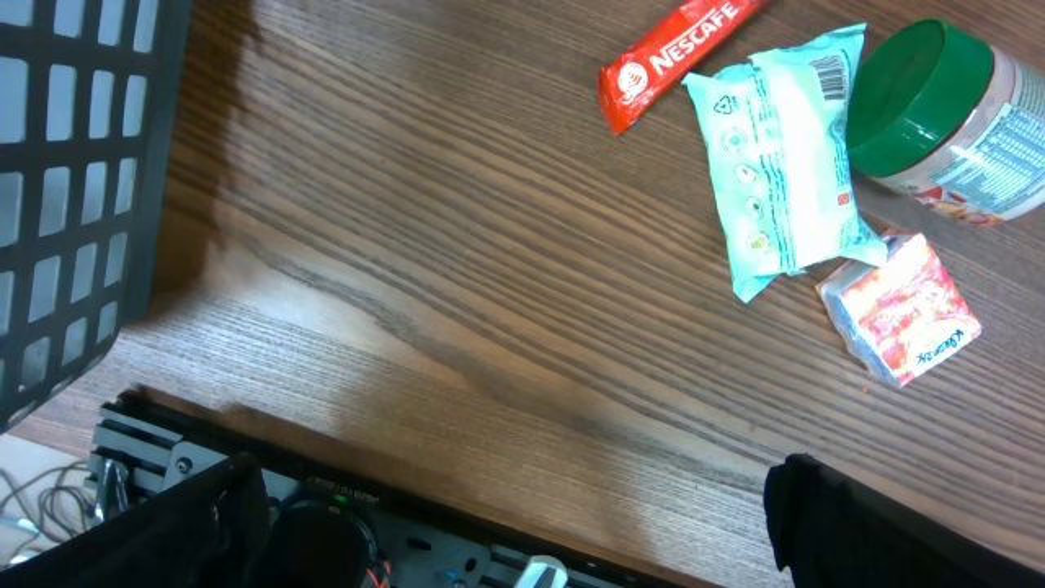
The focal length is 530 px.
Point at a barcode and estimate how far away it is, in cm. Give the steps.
Position in the image: (828, 66)
Edge pixels: (825, 58), (839, 98)
Apparent size = sqrt((839 - 825)^2 + (98 - 58)^2) = 42 px
Real size: about 2.0 cm
Depth = focal length * real size / apparent size = 530 * 2.0 / 42 = 25.2 cm
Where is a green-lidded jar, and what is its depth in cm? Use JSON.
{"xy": [944, 131], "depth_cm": 22.1}
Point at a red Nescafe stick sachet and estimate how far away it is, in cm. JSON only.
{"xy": [655, 64], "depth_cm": 26.4}
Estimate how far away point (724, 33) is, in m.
0.26
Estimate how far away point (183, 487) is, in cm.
7.7
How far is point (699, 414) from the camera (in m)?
0.33
